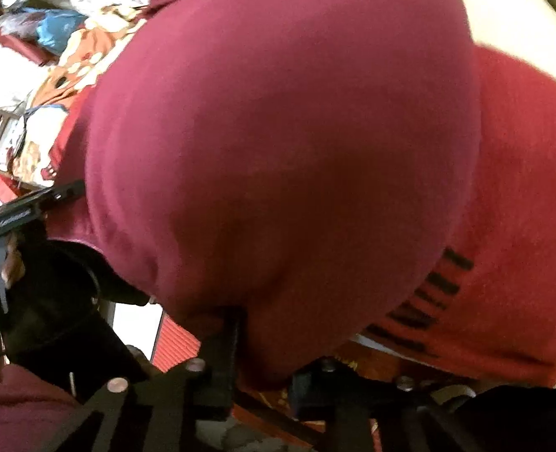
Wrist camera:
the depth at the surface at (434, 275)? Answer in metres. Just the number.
0.074
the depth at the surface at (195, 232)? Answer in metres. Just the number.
0.111
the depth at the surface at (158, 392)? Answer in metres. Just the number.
0.057
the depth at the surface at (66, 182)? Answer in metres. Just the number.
0.211
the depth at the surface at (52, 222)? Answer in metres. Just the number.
0.195
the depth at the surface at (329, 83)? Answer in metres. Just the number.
0.078
